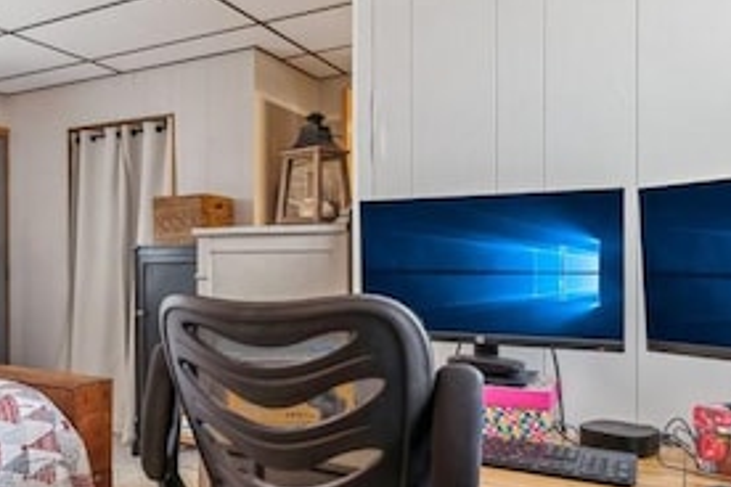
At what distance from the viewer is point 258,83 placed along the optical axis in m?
4.15

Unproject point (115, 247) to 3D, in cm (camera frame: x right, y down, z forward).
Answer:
(-170, 3, 446)

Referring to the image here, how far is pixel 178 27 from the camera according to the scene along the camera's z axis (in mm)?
3670

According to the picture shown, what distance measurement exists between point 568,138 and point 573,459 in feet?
2.51

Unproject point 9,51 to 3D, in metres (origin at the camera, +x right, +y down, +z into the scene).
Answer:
(-2.12, -1.14, 3.80)

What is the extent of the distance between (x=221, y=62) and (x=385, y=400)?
3541mm

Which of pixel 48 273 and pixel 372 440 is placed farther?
pixel 48 273

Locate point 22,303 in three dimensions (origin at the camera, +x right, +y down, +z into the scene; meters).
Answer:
(-2.52, 0.44, 4.70)

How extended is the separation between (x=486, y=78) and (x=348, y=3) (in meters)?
1.81

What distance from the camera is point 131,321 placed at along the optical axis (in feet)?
14.1

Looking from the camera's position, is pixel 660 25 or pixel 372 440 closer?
pixel 372 440

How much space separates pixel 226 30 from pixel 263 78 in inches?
19.2

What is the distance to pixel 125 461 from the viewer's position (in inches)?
154

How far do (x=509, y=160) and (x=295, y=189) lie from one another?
171 centimetres

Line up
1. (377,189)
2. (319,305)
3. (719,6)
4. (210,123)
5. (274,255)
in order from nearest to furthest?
(319,305) < (719,6) < (377,189) < (274,255) < (210,123)

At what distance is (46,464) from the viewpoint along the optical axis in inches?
84.5

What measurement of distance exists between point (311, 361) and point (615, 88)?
1.08 metres

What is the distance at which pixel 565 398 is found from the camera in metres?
1.82

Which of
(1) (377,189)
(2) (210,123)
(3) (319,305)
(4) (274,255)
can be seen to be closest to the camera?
(3) (319,305)

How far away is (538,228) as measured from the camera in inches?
67.2

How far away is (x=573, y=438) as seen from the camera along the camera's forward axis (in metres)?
1.71

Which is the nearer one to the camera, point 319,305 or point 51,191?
point 319,305

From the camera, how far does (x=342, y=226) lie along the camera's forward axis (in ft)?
7.98
